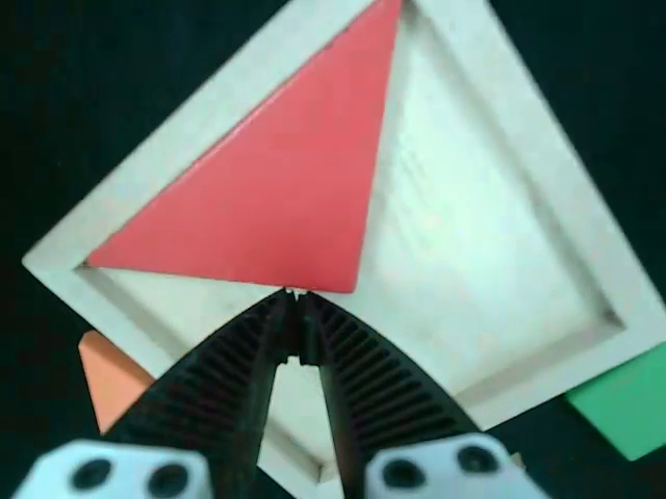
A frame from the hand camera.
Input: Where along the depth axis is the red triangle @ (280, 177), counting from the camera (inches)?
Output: I'd estimate 4.4 inches.
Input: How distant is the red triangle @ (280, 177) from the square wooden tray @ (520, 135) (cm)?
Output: Approximately 5.6 centimetres.
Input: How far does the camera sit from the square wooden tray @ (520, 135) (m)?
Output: Roughly 0.107 metres.
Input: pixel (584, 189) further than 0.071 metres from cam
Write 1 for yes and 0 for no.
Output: 1
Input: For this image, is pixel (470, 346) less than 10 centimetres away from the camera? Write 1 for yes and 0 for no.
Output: 0
